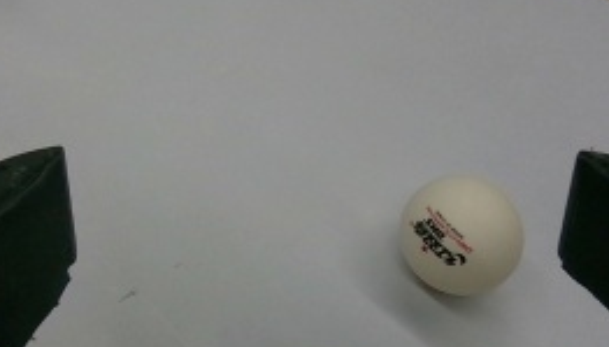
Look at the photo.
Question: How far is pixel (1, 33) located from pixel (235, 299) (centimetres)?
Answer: Roughly 19.1 centimetres.

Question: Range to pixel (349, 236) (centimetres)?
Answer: It's roughly 19.6 centimetres from the lens.

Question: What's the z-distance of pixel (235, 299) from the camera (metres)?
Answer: Around 0.171 metres.

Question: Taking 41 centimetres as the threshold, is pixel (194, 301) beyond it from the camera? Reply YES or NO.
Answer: NO

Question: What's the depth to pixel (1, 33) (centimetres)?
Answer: Approximately 24.7 centimetres.

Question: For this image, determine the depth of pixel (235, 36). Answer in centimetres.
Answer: Looks like 27.5 centimetres.

